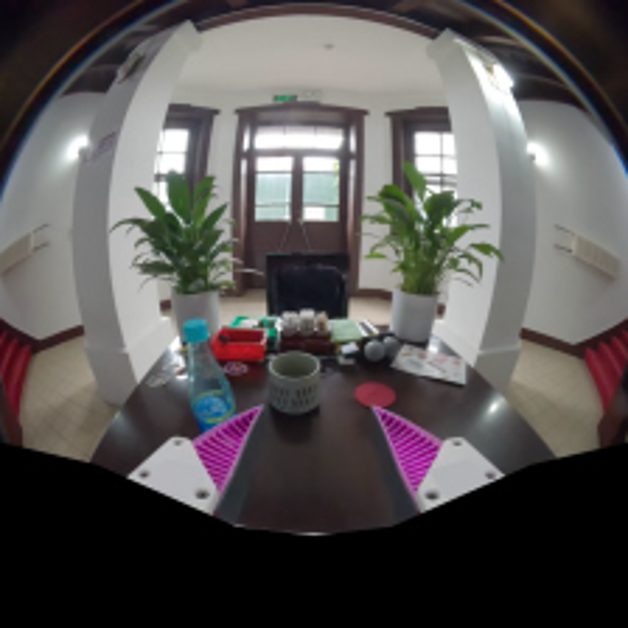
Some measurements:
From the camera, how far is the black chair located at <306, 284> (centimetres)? Roughly 115.0 centimetres.
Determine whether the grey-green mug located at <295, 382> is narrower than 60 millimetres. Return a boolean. False
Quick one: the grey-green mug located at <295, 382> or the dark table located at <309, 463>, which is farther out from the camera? The grey-green mug.
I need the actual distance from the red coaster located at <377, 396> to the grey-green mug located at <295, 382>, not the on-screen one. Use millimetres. Roughly 195 millimetres.
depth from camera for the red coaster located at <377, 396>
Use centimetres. Roughly 49.2 centimetres.
